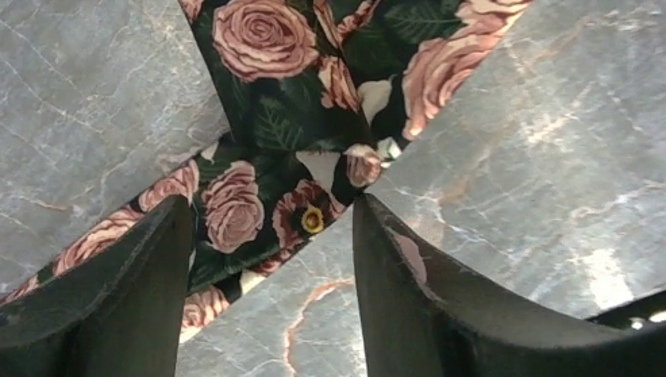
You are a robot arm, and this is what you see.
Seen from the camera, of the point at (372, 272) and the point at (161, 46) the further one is the point at (161, 46).
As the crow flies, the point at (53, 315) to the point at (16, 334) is 0.9 cm.
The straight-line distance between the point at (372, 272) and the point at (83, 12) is 10.9 cm.
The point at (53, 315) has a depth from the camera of 7.5 cm.
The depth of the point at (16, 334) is 6.6 cm.
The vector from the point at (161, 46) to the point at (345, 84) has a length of 6.3 cm.
